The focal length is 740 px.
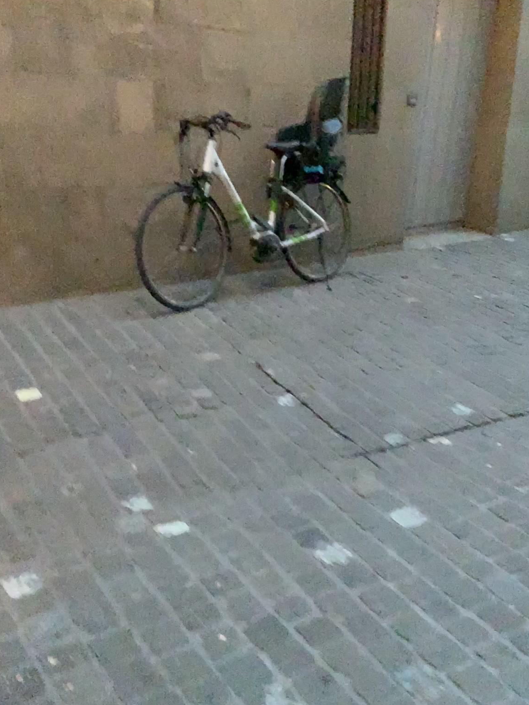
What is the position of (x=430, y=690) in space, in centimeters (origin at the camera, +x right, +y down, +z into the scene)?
(39, 78, 172)

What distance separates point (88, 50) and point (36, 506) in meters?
2.58

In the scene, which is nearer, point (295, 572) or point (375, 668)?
point (375, 668)

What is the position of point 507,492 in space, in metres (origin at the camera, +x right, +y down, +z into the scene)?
(0.87, 0.51, 2.65)

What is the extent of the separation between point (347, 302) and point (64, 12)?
2313mm

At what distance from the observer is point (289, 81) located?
4.89 metres

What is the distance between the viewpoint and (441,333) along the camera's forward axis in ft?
14.1

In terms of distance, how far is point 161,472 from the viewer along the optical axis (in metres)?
2.67

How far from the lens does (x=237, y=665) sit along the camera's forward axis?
1.78 metres

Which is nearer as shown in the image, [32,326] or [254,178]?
[32,326]

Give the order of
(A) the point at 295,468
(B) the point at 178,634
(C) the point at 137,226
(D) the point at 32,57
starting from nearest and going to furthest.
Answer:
(B) the point at 178,634 → (A) the point at 295,468 → (D) the point at 32,57 → (C) the point at 137,226

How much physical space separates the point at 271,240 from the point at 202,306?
2.12 feet

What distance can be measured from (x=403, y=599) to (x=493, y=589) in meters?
0.28

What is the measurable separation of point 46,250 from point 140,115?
0.94 metres

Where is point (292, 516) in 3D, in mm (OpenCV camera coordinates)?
(93, 541, 2437)

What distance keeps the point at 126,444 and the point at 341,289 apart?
98.0 inches

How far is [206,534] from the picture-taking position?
232cm

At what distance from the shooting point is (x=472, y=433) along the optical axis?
313 cm

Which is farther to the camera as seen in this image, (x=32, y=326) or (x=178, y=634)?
(x=32, y=326)

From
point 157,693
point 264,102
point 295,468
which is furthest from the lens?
point 264,102

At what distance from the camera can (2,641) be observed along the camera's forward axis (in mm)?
1862

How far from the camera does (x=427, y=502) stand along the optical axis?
2.56 m

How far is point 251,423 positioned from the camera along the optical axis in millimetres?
3074
